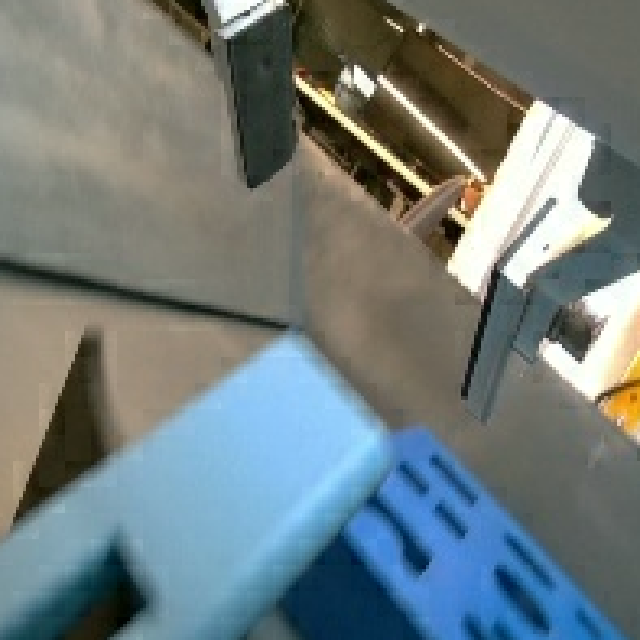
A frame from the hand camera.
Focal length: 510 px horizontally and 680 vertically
Question: From this vantage point, how far off is pixel 284,524? Use m. Roughly is fine.
Answer: 0.14 m

Question: What's the depth to pixel 261,193? Use m. Roughly is fine.
Answer: 0.58 m

Question: Give the 3D distance separating pixel 82,160 and pixel 355,102. Use m. Roughly is fine.
Answer: 3.99 m

Question: Find the depth of pixel 251,505. Use m. Roughly is fine.
Answer: 0.14 m

Question: What depth would a depth sensor at the camera report for pixel 368,482? Use m. Roughly is fine.
Answer: 0.15 m

